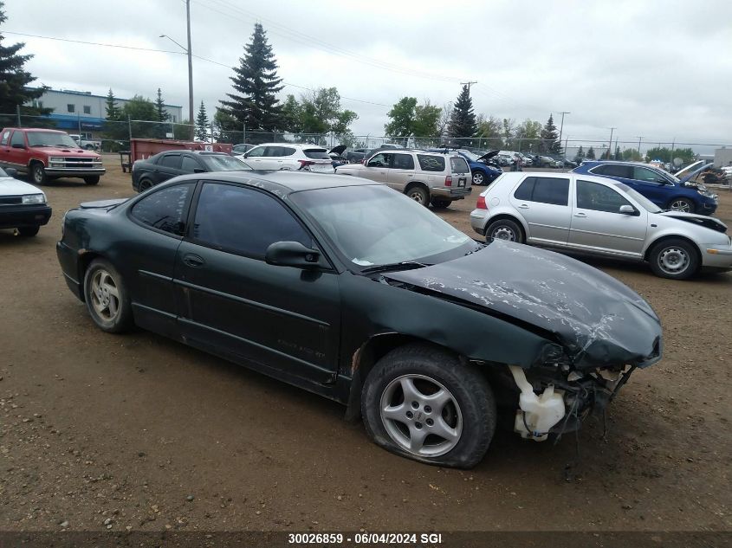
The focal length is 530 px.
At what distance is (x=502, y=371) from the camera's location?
2943 mm

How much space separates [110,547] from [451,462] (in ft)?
5.78

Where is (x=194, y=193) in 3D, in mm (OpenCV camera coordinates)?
(-1374, -645, 4230)

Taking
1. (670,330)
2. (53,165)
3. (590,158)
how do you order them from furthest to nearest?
(590,158), (53,165), (670,330)

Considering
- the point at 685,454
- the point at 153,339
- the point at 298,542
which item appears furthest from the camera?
the point at 153,339

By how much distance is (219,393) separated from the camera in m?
3.88

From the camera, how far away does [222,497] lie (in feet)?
9.05

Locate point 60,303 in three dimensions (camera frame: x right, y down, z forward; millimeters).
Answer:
(-3321, 320, 5734)

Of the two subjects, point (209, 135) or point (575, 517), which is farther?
point (209, 135)

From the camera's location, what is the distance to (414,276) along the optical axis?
322 cm

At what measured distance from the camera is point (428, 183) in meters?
15.8

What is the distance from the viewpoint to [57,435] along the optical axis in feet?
10.7

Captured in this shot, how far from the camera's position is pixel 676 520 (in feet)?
8.85

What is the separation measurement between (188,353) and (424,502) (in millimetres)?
2608

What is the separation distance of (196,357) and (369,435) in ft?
6.30

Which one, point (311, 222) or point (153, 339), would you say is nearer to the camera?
point (311, 222)

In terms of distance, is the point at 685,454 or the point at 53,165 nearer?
the point at 685,454

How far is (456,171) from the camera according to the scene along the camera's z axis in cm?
1611

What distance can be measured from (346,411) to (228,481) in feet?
2.68

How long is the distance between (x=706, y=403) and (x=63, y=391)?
4778mm

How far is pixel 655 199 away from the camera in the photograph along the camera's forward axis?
1563 cm

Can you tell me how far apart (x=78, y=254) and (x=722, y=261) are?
28.8 ft

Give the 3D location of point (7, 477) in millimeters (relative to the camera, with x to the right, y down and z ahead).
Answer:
(-1945, 1104, 2863)
